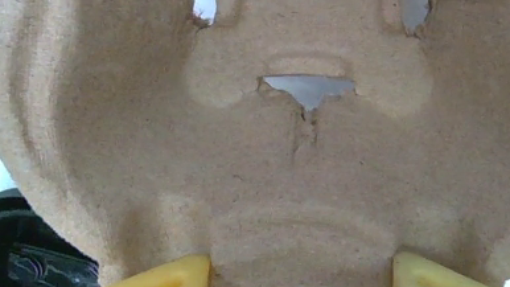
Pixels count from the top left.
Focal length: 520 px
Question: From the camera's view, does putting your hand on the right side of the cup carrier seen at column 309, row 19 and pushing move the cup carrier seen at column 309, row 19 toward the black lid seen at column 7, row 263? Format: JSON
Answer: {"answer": "yes"}

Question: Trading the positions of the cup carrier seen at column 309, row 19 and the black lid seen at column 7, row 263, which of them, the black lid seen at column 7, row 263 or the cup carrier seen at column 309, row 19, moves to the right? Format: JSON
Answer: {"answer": "the black lid"}

